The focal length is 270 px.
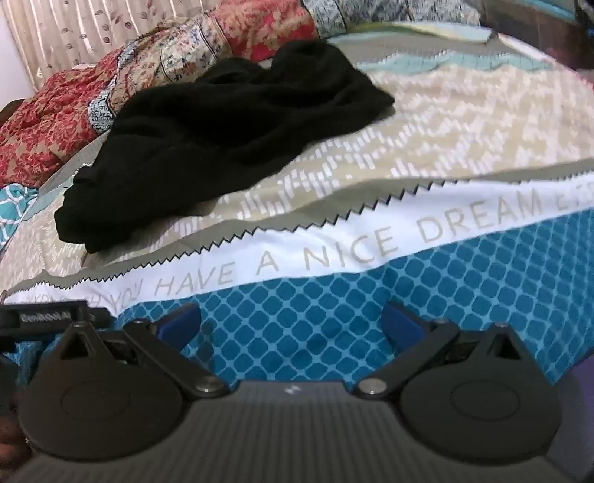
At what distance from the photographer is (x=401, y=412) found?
45 millimetres

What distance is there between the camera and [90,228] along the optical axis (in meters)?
0.217

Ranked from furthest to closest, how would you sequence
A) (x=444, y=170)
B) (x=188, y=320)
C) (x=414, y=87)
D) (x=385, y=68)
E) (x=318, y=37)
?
(x=318, y=37) → (x=385, y=68) → (x=414, y=87) → (x=444, y=170) → (x=188, y=320)

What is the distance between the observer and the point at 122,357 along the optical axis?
7.4 cm

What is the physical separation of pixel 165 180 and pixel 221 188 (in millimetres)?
52

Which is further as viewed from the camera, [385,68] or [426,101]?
[385,68]

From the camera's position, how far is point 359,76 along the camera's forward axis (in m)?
0.258

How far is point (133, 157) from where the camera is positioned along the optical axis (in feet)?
0.742

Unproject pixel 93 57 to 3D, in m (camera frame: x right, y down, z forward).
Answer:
(-0.978, -0.895, 0.882)

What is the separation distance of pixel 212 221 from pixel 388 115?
19.3 centimetres

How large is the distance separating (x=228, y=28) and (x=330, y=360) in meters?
0.696

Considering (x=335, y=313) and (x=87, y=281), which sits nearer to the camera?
(x=335, y=313)

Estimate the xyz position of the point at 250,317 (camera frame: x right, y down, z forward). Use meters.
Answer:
(-0.023, 0.045, 0.151)

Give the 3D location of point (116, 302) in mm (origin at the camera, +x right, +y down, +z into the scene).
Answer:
(-148, 54, 196)

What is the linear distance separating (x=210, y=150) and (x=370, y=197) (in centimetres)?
15.1

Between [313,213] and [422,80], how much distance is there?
0.256 m

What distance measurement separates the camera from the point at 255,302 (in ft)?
0.512

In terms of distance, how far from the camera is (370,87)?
25.1 centimetres

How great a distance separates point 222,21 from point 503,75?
611 mm

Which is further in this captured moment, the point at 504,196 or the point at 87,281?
the point at 87,281

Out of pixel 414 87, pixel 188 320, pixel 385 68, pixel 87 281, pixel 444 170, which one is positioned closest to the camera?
pixel 188 320

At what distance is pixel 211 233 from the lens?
207 mm

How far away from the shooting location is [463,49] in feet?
1.134
